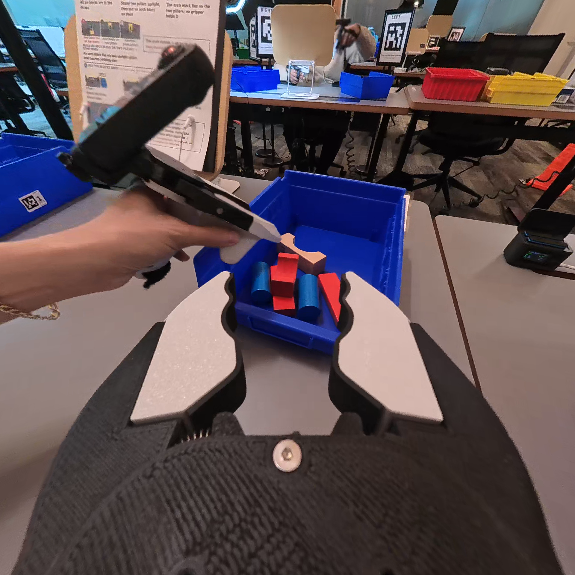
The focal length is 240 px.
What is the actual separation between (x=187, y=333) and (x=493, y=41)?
2878 mm

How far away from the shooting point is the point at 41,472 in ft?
0.697

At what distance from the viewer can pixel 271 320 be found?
268 millimetres

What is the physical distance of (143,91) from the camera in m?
0.165

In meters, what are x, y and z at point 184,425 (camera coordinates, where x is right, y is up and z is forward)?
(-0.026, -0.035, 0.062)

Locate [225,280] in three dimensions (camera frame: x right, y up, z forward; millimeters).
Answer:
(-29, 3, 116)

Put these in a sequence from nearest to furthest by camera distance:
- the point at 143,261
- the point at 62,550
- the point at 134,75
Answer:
the point at 62,550, the point at 143,261, the point at 134,75

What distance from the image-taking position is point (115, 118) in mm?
166

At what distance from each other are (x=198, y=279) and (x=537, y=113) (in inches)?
70.29

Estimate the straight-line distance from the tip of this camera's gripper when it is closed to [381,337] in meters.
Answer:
0.073

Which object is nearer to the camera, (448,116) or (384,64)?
(448,116)

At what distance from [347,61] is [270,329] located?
2214 millimetres

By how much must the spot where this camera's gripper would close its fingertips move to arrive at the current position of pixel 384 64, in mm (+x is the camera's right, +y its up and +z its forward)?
(804, 1839, 1853)

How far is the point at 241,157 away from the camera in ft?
8.954

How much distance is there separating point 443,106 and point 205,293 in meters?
1.665

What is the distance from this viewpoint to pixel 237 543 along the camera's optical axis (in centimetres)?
3.9

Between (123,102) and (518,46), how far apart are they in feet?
9.039

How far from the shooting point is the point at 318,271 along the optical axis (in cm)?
38.9

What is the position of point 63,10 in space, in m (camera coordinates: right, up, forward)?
(-3.669, 4.531, 3.948)

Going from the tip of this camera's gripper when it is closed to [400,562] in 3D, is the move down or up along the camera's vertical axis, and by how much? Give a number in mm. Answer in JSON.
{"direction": "down", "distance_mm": 50}

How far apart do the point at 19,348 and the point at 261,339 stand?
0.295 m

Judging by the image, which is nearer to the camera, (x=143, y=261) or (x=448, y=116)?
(x=143, y=261)

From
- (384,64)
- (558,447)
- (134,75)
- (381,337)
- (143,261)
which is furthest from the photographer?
(384,64)

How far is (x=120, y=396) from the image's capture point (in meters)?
0.065

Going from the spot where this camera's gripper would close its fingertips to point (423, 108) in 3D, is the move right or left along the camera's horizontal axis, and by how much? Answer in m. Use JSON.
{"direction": "right", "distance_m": 0.709}

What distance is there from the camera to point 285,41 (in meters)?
1.336
